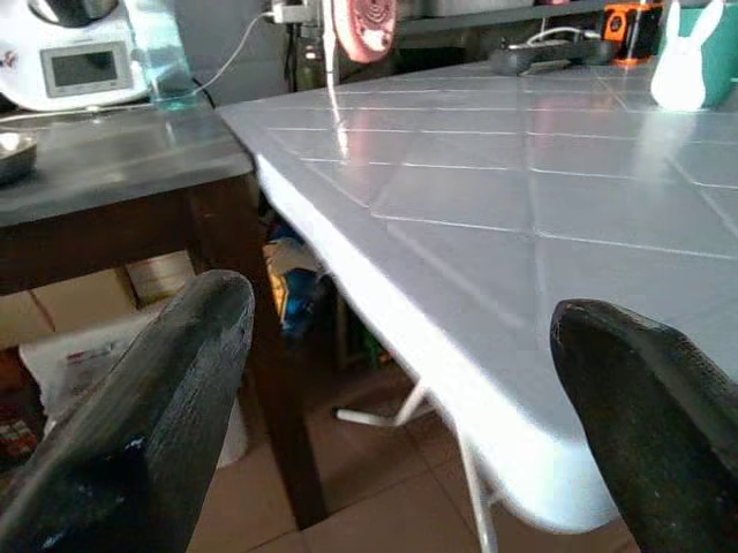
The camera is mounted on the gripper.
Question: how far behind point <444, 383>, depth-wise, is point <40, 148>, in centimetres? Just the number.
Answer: 39.3

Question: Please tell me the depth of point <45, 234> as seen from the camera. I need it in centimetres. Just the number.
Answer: 44.7

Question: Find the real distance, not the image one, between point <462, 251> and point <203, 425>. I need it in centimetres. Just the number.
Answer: 20.7

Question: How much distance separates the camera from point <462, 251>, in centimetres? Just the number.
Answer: 26.1

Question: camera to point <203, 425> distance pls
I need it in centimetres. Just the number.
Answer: 7.3

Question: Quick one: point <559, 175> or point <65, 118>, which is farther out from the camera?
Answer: point <65, 118>

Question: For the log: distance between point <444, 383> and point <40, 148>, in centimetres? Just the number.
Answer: 63.3

